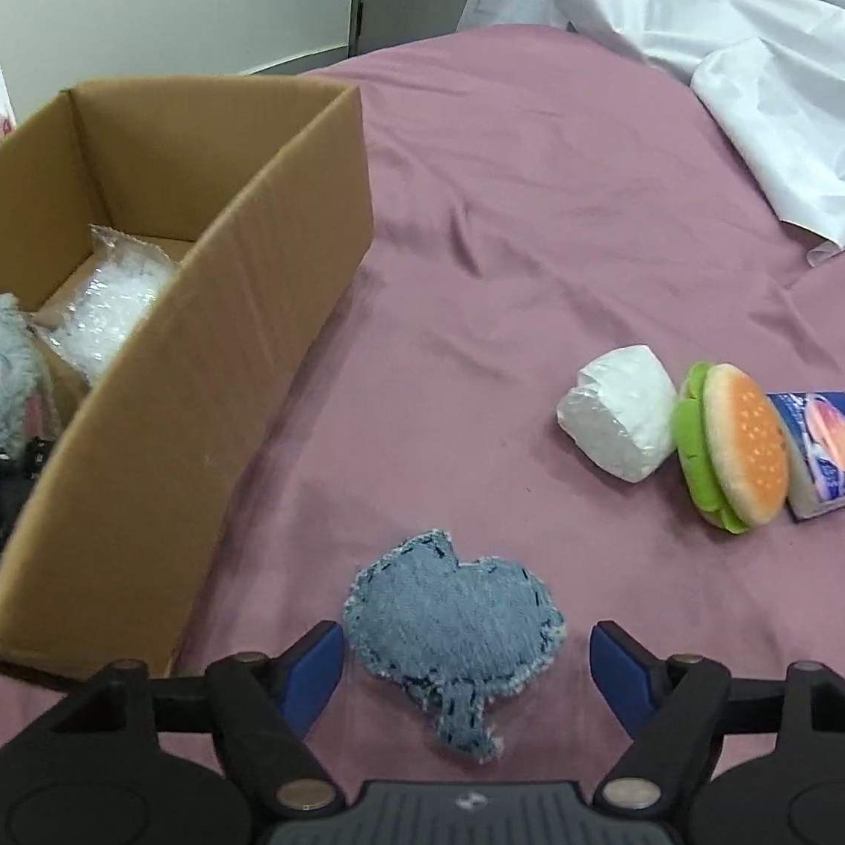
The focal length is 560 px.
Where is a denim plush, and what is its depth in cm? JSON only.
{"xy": [454, 636], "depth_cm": 15.2}
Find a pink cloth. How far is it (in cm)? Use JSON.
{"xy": [551, 262], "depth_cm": 24.1}
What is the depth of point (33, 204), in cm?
16.2
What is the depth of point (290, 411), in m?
0.198
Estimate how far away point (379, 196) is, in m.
0.246
